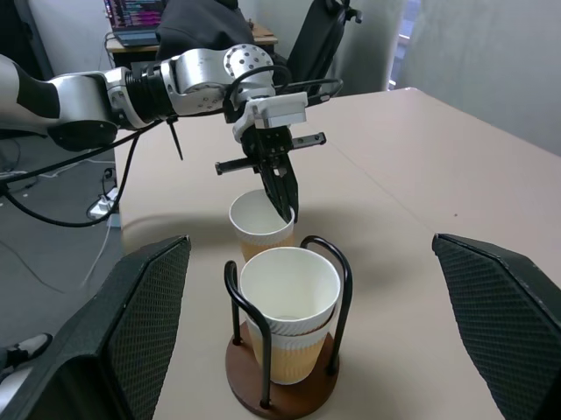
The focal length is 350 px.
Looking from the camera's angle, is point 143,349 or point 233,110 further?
point 233,110

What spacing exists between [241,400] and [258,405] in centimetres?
1.4

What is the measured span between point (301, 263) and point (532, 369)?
21.1cm

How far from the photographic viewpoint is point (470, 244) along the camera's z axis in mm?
86

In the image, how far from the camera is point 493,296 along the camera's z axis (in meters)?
0.076

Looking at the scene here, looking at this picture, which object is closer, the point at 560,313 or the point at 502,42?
the point at 560,313

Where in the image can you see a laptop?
(141,17)

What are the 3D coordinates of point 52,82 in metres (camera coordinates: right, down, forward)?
(-0.234, -0.133, 0.358)

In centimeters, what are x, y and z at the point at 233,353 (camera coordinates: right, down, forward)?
(-3.8, 12.9, 31.0)

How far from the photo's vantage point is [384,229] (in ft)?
1.500

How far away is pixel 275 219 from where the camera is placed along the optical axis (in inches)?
15.05

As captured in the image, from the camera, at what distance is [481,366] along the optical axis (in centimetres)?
7.9

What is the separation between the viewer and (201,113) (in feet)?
1.315

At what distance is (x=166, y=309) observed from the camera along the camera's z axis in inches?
3.26

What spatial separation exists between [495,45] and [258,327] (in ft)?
3.929

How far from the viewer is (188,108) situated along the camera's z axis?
388 millimetres

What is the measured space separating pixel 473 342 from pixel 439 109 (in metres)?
0.860

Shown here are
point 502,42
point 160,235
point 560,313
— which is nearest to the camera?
point 560,313
